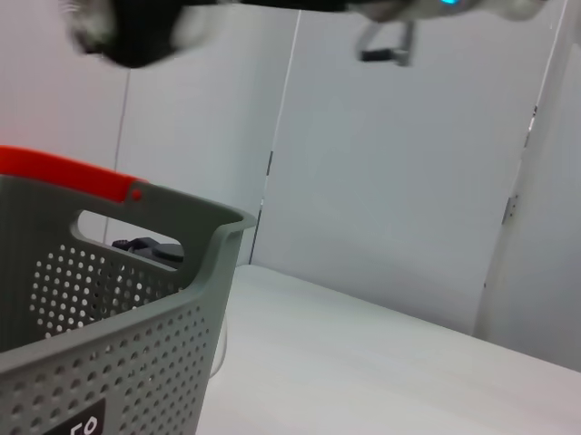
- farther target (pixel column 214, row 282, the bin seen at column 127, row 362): pixel column 214, row 282
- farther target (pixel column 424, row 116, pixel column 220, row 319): pixel column 424, row 116
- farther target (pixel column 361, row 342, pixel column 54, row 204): pixel column 361, row 342
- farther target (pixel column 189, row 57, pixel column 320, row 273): pixel column 320, row 273
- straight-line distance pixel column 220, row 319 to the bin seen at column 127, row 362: 10.5 centimetres
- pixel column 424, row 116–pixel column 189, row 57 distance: 38.7 centimetres
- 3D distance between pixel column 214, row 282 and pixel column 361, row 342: 43.8 centimetres
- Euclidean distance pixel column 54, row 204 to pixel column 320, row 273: 56.3 centimetres
